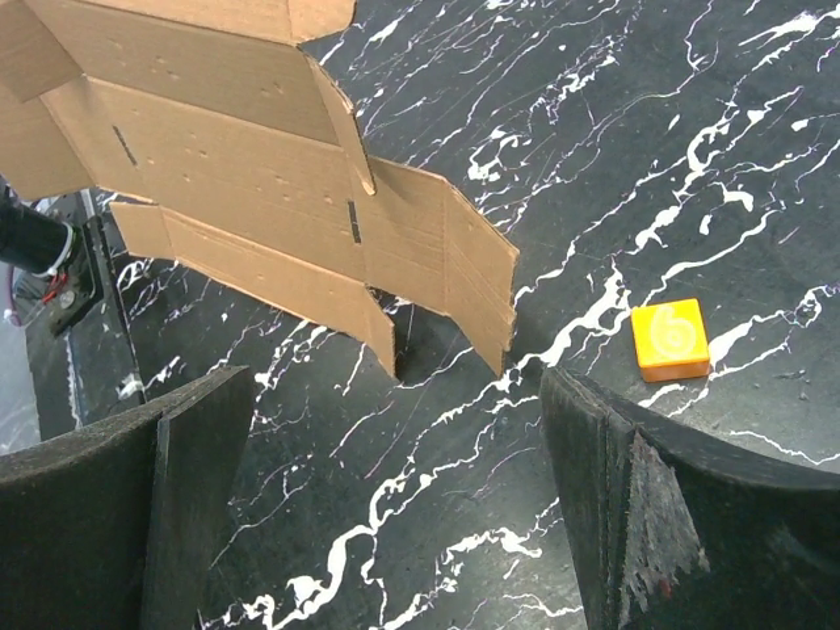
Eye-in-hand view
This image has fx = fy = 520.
Input: Cutting the print down the middle and keeping only the right piece, would you still have most of the orange block at (x=670, y=331)?
Output: Yes.
Input: Which way should the thin cardboard at (x=185, y=105) slide to get farther from the centre of the photo, right or left?
Output: Left.
Input: If the image is split into two equal columns numbered 0 and 1 from the right, which holds the orange block at (x=670, y=331), column 0 or column 1?
Output: Column 0.
